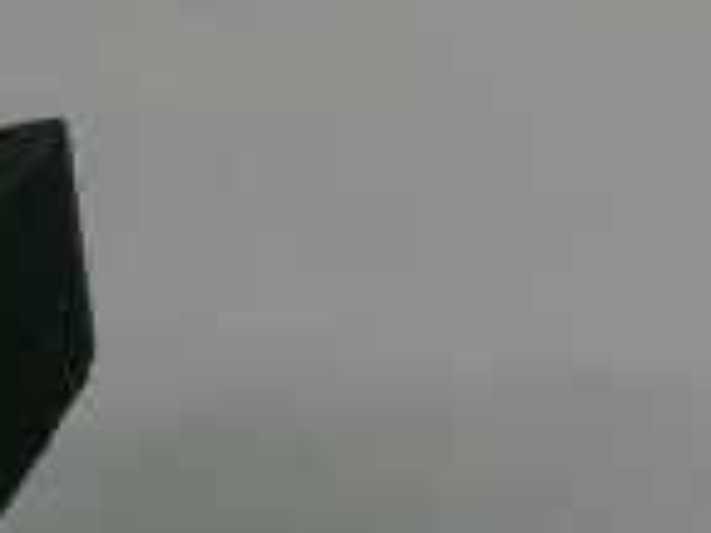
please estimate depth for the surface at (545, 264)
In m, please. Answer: about 0.195 metres
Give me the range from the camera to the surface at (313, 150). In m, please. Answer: about 0.203 metres
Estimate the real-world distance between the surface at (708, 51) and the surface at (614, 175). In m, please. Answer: about 0.053 metres
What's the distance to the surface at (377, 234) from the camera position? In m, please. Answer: about 0.194 metres
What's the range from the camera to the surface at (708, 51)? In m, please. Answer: about 0.240 metres
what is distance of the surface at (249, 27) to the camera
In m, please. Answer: about 0.221 metres
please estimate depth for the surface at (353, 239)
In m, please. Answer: about 0.192 metres
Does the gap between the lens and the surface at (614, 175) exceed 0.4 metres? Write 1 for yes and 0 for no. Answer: 0
